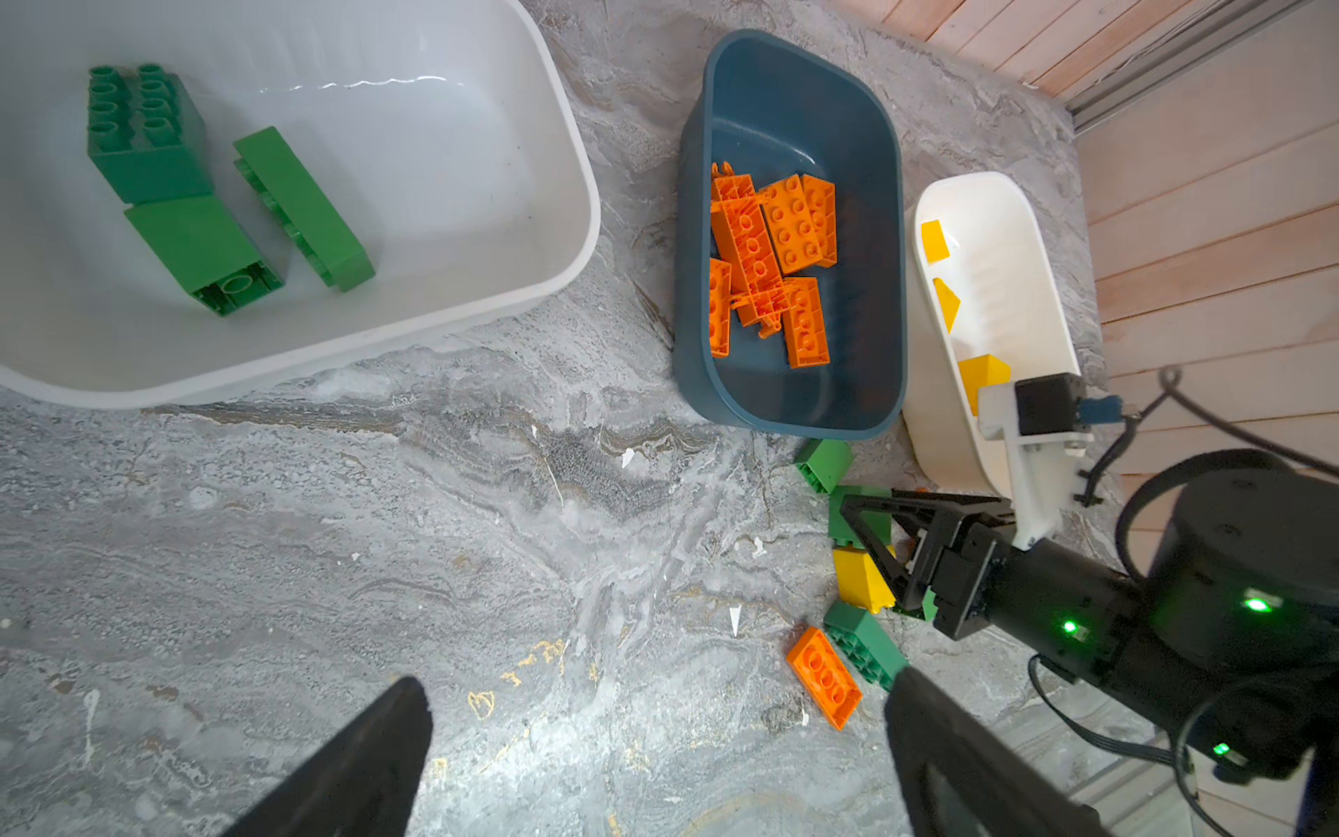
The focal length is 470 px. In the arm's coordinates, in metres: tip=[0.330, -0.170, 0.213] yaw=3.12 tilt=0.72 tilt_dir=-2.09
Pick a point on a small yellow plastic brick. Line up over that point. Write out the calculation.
Small yellow plastic brick: pixel (983, 370)
Going straight down, the gripper lands at: (517, 576)
Error right in the picture ≈ 0.390 m
Error up in the picture ≈ 0.149 m
Picture right, in the arm's axes = (cos(yaw), sin(yaw)) = (cos(3.12), sin(3.12)) = (-1.000, 0.022)
Picture up, in the arm's axes = (-sin(yaw), cos(yaw)) = (-0.022, -1.000)
Move = error right · picture right + error up · picture up = 0.390 · (-1.000, 0.022) + 0.149 · (-0.022, -1.000) = (-0.393, -0.140) m
Goal = tip + move = (0.330, -0.170) + (-0.393, -0.140) = (-0.063, -0.310) m
Length of the move = √((-0.393)² + (-0.140)²) = 0.417 m
Lined up before moving (within 0.02 m)? 0.417 ≥ 0.02, so no
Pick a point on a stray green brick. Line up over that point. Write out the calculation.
Stray green brick: pixel (272, 167)
Going straight down, the gripper lands at: (517, 576)
Error right in the picture ≈ -0.124 m
Error up in the picture ≈ 0.183 m
Picture right, in the arm's axes = (cos(yaw), sin(yaw)) = (cos(3.12), sin(3.12)) = (-1.000, 0.022)
Picture up, in the arm's axes = (-sin(yaw), cos(yaw)) = (-0.022, -1.000)
Move = error right · picture right + error up · picture up = -0.124 · (-1.000, 0.022) + 0.183 · (-0.022, -1.000) = (0.120, -0.186) m
Goal = tip + move = (0.330, -0.170) + (0.120, -0.186) = (0.450, -0.356) m
Length of the move = √(0.120² + (-0.186)²) = 0.221 m
Lined up before moving (within 0.02 m)? 0.221 ≥ 0.02, so no
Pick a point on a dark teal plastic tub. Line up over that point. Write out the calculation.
Dark teal plastic tub: pixel (783, 117)
Going straight down, the gripper lands at: (517, 576)
Error right in the picture ≈ 0.179 m
Error up in the picture ≈ 0.315 m
Picture right, in the arm's axes = (cos(yaw), sin(yaw)) = (cos(3.12), sin(3.12)) = (-1.000, 0.022)
Picture up, in the arm's axes = (-sin(yaw), cos(yaw)) = (-0.022, -1.000)
Move = error right · picture right + error up · picture up = 0.179 · (-1.000, 0.022) + 0.315 · (-0.022, -1.000) = (-0.186, -0.311) m
Goal = tip + move = (0.330, -0.170) + (-0.186, -0.311) = (0.144, -0.481) m
Length of the move = √((-0.186)² + (-0.311)²) = 0.362 m
Lined up before moving (within 0.02 m)? 0.362 ≥ 0.02, so no
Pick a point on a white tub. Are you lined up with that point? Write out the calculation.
White tub: pixel (411, 94)
Going straight down, the gripper lands at: (517, 576)
Error right in the picture ≈ -0.073 m
Error up in the picture ≈ 0.259 m
Picture right, in the arm's axes = (cos(yaw), sin(yaw)) = (cos(3.12), sin(3.12)) = (-1.000, 0.022)
Picture up, in the arm's axes = (-sin(yaw), cos(yaw)) = (-0.022, -1.000)
Move = error right · picture right + error up · picture up = -0.073 · (-1.000, 0.022) + 0.259 · (-0.022, -1.000) = (0.067, -0.261) m
Goal = tip + move = (0.330, -0.170) + (0.067, -0.261) = (0.397, -0.431) m
Length of the move = √(0.067² + (-0.261)²) = 0.269 m
Lined up (within 0.02 m)? 0.269 ≥ 0.02, so no
